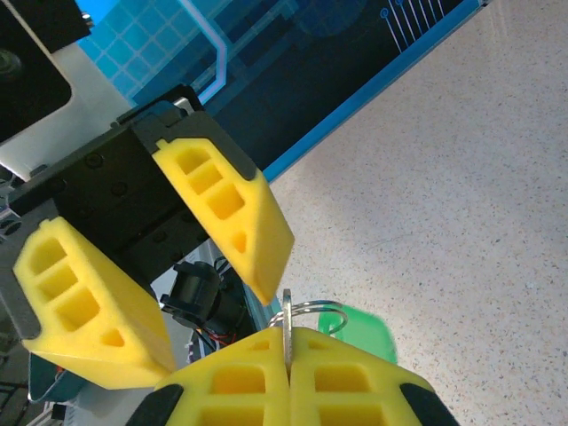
[INFO] point (x=41, y=206) camera range: 12.2 cm.
[INFO] more remote of point (x=225, y=241) and point (x=336, y=127): Point (x=336, y=127).
[INFO] dist point (x=464, y=119) to point (x=344, y=88): 29.0 cm.
[INFO] camera-to-point (x=344, y=88) distance: 75.7 cm.
[INFO] point (x=464, y=119) range from camera: 54.5 cm.
